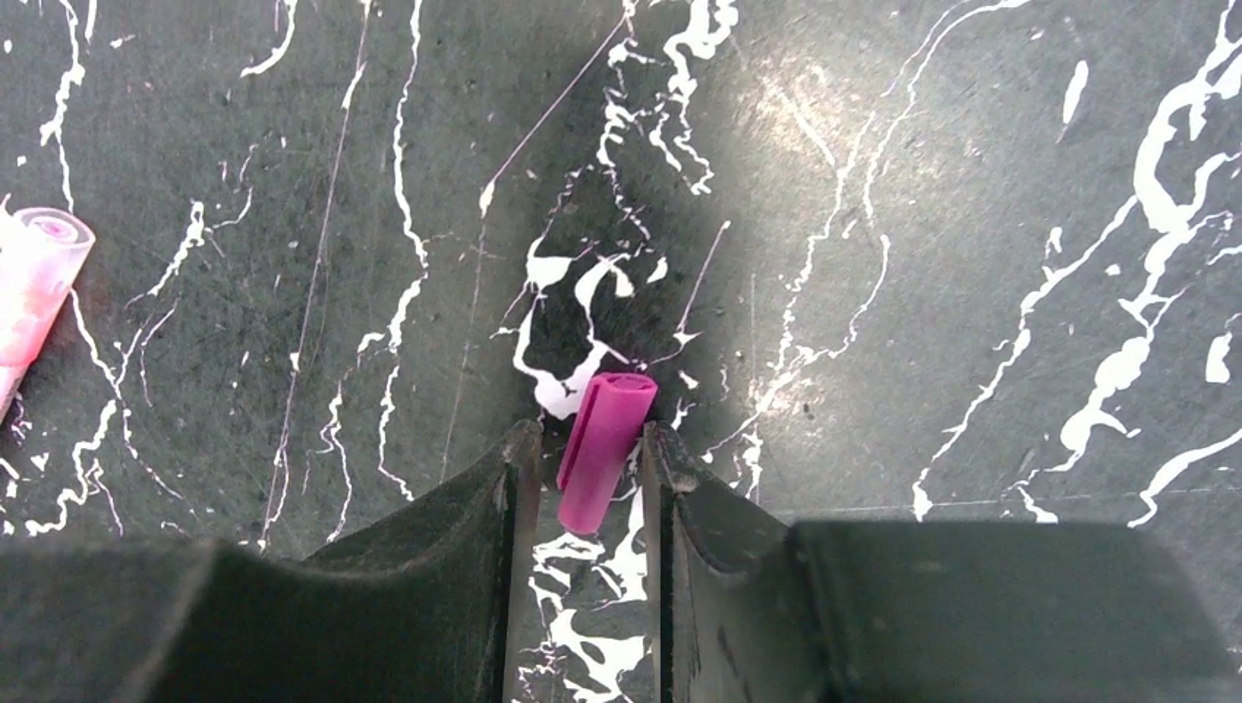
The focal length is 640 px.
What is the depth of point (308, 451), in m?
0.16
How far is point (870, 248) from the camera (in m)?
0.13
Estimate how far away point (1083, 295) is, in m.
0.13
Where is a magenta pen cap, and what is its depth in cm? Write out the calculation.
Location: (602, 447)
Opposite edges: (569, 439), (627, 461)
Size in pixels = sqrt((627 - 569)^2 + (461 - 439)^2) = 62 px
True size ≈ 1.4 cm
Distance from the camera = focal length * true size / size in pixels = 640 * 1.4 / 62 = 14.5 cm
